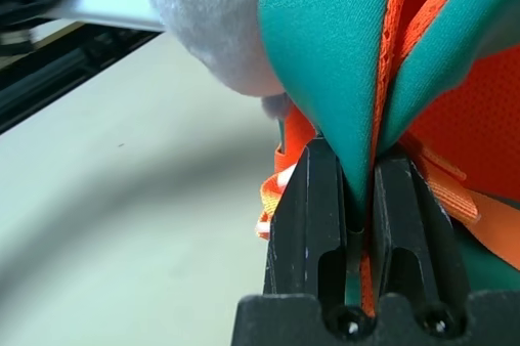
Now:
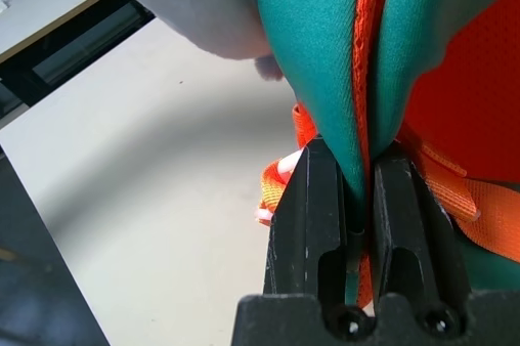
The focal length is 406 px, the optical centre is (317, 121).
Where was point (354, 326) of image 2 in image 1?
on the gripper
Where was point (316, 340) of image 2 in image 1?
on the gripper
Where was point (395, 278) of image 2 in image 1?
on the gripper
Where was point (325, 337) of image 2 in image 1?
on the gripper
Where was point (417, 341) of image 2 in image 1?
on the gripper
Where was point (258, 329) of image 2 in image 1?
on the gripper
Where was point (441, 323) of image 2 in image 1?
on the gripper
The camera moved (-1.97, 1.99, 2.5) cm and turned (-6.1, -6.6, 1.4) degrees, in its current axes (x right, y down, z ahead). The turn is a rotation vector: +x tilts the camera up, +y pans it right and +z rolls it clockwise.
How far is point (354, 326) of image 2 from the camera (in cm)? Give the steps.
Same point in image 1: it moves with the camera, so can't triangulate
Estimated depth ≈ 6.4 cm
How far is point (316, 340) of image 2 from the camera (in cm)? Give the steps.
Same point in image 1: it moves with the camera, so can't triangulate
Estimated depth ≈ 5.9 cm
